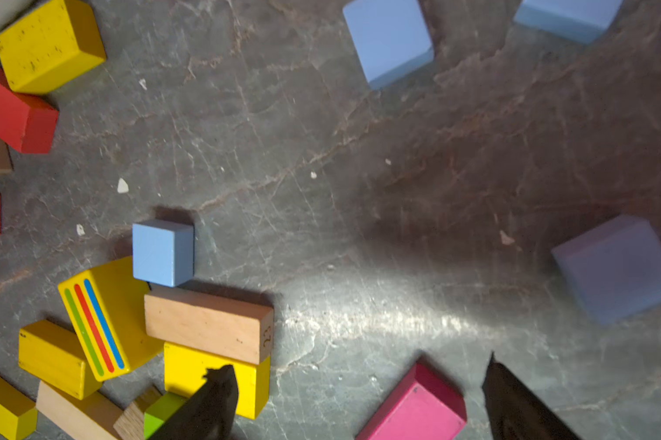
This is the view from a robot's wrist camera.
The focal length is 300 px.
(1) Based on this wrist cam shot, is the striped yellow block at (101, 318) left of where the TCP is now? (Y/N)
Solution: Y
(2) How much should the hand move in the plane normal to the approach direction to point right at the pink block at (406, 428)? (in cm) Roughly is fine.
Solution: The in-plane displacement from the gripper axis to the pink block at (406, 428) amounts to 2 cm to the right and 6 cm down.
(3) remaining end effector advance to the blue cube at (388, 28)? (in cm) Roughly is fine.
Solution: The blue cube at (388, 28) is 8 cm ahead.
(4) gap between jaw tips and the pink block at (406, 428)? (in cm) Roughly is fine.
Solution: Approximately 6 cm.
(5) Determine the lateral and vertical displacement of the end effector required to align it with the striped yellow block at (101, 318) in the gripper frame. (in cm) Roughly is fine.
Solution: Move the gripper 14 cm to the left and 3 cm down.
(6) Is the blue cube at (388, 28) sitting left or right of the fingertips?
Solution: From what I can see, right.
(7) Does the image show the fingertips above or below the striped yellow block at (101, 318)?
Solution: In the image, the fingertips are below the striped yellow block at (101, 318).
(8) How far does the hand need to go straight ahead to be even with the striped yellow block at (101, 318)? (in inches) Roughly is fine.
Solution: I'd say 2 in.
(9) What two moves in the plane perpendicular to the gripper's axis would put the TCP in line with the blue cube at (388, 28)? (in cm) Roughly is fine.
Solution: To center the blue cube at (388, 28) on the tool axis, the gripper moves 1 cm to the right and 10 cm up.
